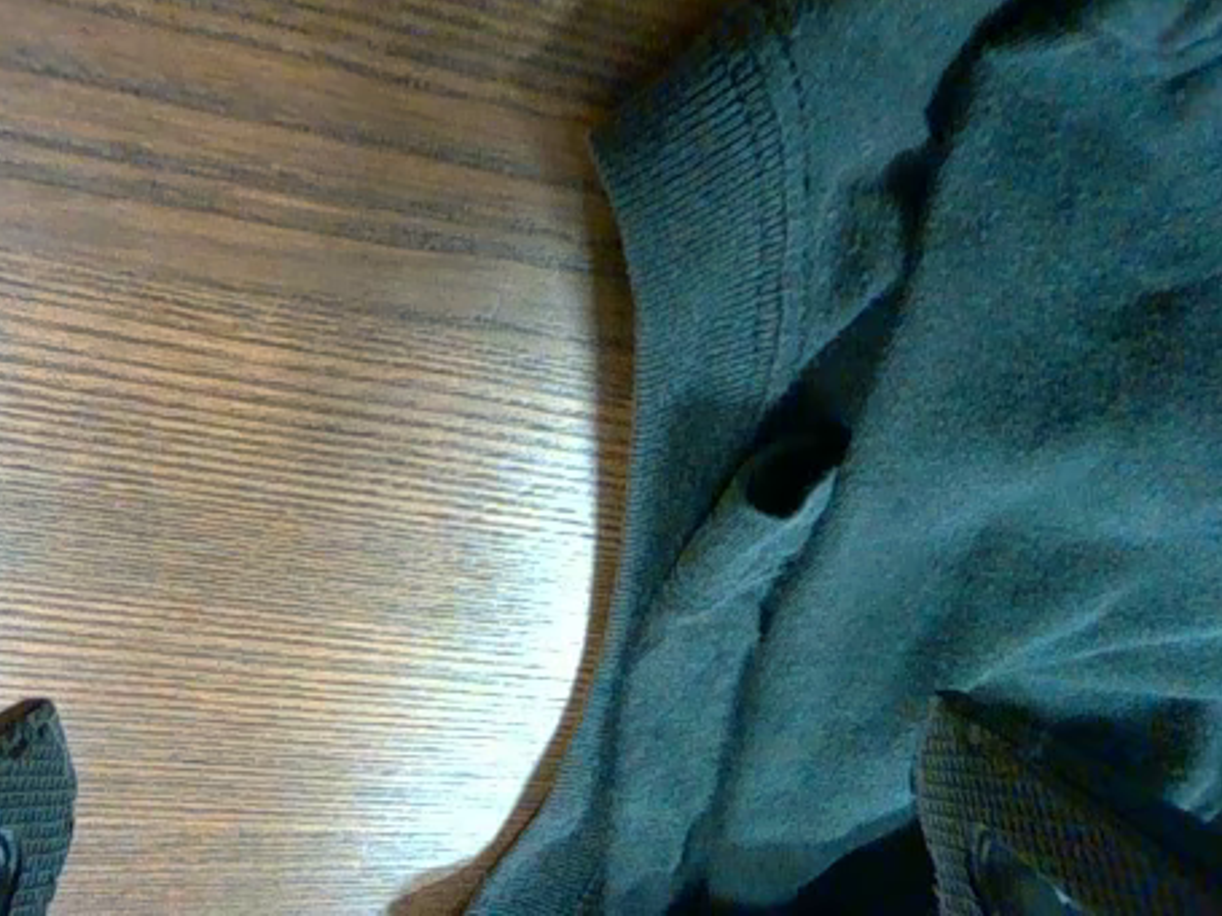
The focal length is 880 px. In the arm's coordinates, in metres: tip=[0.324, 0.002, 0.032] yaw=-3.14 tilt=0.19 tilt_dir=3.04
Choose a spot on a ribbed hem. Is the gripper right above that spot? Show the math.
Ribbed hem: pixel (715, 299)
Going straight down, the gripper lands at: (441, 523)
Error right in the image: about 0.038 m
Error up in the image: about 0.036 m
Image right, in the arm's axes = (cos(yaw), sin(yaw)) = (cos(-3.14), sin(-3.14)) = (-1.000, -0.002)
Image up, in the arm's axes = (-sin(yaw), cos(yaw)) = (0.002, -1.000)
Move = error right * image right + error up * image up = 0.038 * (-1.000, -0.002) + 0.036 * (0.002, -1.000) = (-0.038, -0.036) m
Goal = tip + move = (0.324, 0.002) + (-0.038, -0.036) = (0.286, -0.034) m
Distance to move = sqrt((-0.038)^2 + (-0.036)^2) = 0.052 m
Lined up (within 0.02 m)? 0.052 >= 0.02, so no
